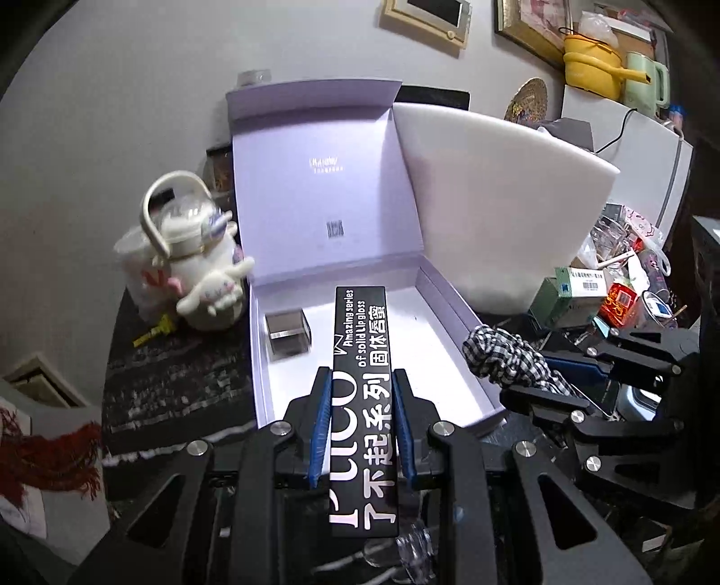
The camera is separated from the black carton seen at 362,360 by 11.7 cm.
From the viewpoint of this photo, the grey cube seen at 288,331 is 28.1 cm away.
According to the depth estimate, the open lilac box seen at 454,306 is 30.4 cm from the camera.
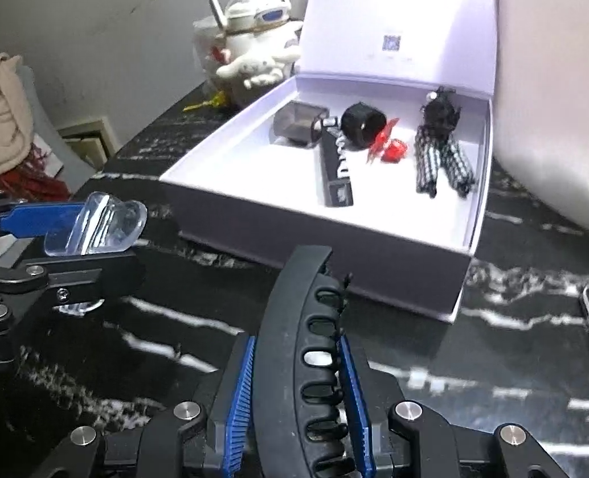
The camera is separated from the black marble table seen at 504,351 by 17.4 cm.
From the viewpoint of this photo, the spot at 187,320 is 22.5 cm away.
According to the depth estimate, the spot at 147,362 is 20.5 cm from the camera.
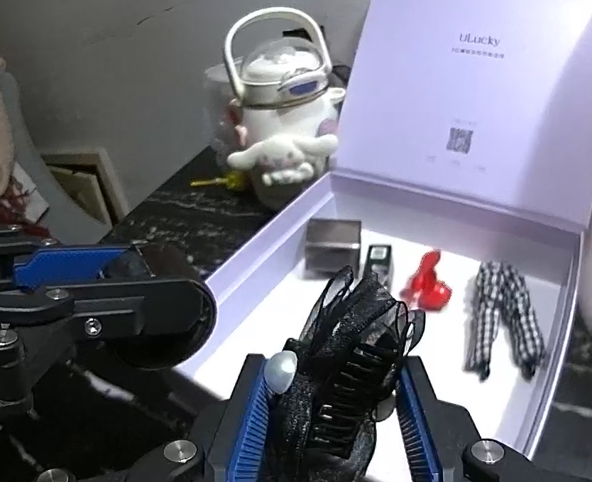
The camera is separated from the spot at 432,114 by 33.1 cm.
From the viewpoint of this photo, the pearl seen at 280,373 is 10.6 cm away.
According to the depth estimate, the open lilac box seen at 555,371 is 19.5 cm from the camera.
